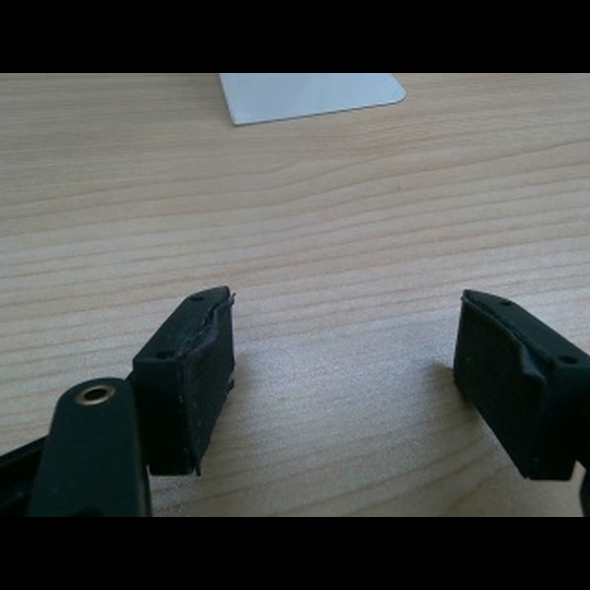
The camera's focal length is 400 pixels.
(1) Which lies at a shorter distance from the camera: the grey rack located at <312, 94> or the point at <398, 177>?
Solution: point at <398, 177>
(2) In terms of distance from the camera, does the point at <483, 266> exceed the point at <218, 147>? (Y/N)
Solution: N
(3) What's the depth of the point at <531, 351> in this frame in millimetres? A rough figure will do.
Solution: 69
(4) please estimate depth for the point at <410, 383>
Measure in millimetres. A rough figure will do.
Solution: 105
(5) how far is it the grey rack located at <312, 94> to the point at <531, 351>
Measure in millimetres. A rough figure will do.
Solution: 161
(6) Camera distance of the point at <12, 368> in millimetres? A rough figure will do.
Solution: 109
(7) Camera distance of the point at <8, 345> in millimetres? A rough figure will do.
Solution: 113
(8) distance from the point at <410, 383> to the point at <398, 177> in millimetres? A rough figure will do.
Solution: 84
